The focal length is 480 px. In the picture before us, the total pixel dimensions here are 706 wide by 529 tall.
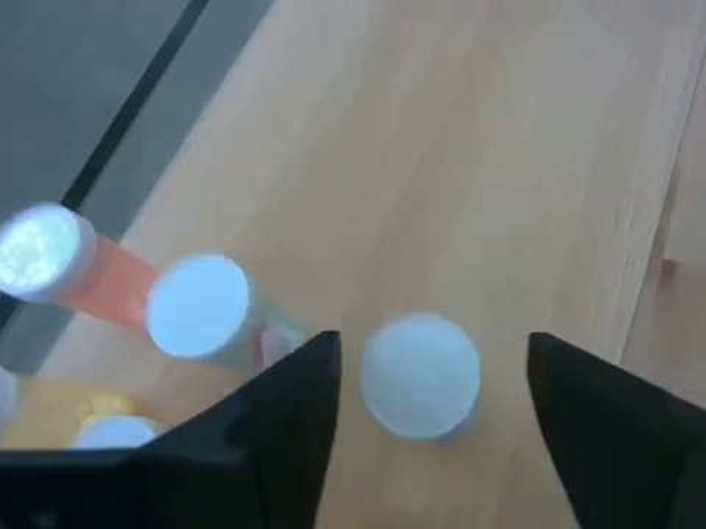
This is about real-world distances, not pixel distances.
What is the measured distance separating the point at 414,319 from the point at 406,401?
0.058 ft

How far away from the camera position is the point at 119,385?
0.180m

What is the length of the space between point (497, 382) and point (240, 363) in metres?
0.082

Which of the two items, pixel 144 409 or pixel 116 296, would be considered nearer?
pixel 116 296

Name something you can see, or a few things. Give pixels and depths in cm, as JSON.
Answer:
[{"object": "white-capped bottle", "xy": [419, 373], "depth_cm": 9.9}]

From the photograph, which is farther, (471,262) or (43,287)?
(471,262)

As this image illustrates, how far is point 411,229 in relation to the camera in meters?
0.179

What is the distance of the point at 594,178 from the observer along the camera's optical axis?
0.562 feet

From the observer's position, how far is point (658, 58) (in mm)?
184

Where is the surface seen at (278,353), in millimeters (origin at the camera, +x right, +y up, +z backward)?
(-21, -26, -139)

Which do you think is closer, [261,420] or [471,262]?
[261,420]

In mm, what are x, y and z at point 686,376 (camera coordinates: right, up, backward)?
(199, -67, -265)

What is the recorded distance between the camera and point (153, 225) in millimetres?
204

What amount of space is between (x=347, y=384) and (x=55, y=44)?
2132mm

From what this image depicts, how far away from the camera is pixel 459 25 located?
0.691 feet

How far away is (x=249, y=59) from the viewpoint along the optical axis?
22.8 centimetres

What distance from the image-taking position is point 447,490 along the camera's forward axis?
0.472 ft

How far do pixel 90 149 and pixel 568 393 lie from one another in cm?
178.7
